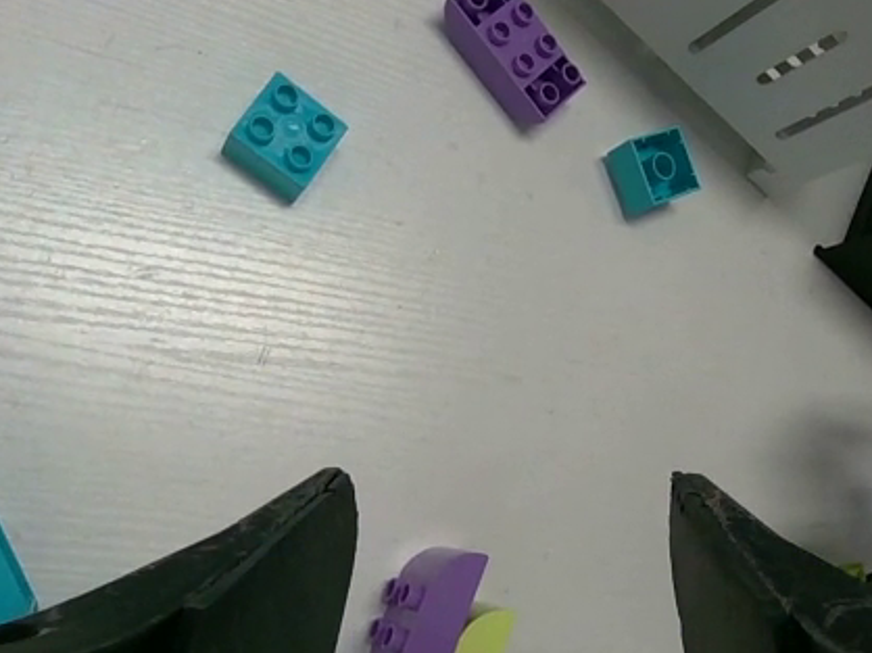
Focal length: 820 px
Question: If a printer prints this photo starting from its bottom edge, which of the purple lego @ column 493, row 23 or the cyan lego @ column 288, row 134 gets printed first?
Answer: the cyan lego

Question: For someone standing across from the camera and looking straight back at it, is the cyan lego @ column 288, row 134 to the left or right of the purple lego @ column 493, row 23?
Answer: right

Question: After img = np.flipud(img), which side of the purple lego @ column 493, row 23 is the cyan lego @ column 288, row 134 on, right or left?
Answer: left

